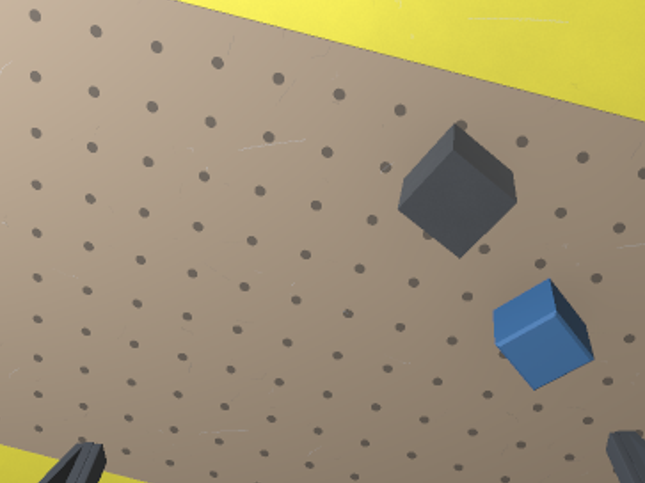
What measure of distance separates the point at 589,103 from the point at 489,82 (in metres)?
0.036

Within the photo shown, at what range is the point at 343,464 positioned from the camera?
345 millimetres

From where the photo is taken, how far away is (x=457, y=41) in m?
0.249

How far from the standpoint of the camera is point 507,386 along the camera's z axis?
12.14 inches

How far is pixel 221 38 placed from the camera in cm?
26.3

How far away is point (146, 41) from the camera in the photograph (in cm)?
26.8

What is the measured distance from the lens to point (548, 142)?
0.845 ft

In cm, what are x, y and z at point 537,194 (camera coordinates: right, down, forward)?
(8.1, -1.8, 26.7)

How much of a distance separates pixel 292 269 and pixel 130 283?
0.241 feet

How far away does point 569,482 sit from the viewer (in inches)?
12.85

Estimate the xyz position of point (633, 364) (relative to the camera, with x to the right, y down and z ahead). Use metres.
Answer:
(0.130, 0.052, 0.292)

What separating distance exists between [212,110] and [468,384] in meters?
0.158

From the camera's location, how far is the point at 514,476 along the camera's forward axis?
1.085 feet

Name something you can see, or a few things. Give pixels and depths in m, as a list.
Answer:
- cube [457, 192]: 0.242 m
